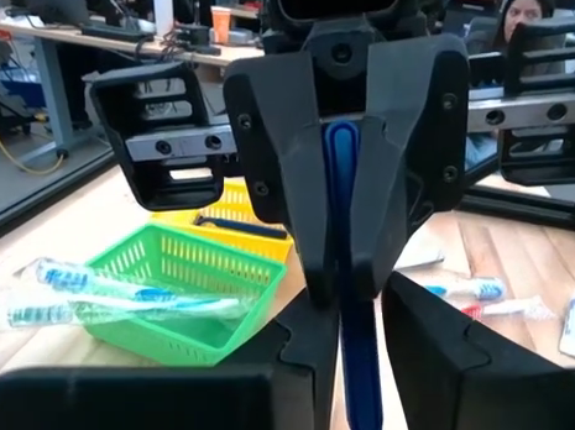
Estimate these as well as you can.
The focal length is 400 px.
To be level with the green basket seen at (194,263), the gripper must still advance 0.256 m.
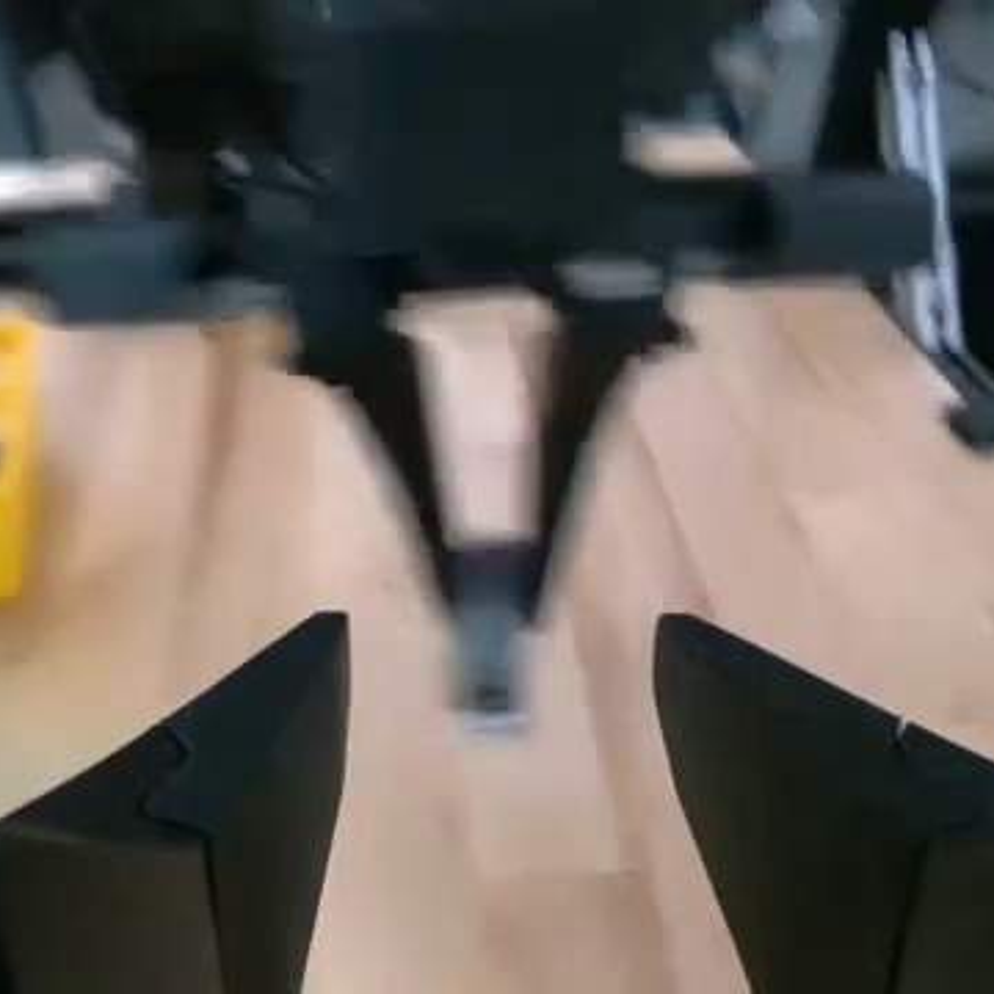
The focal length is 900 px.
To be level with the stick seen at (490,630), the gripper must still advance 0.076 m.
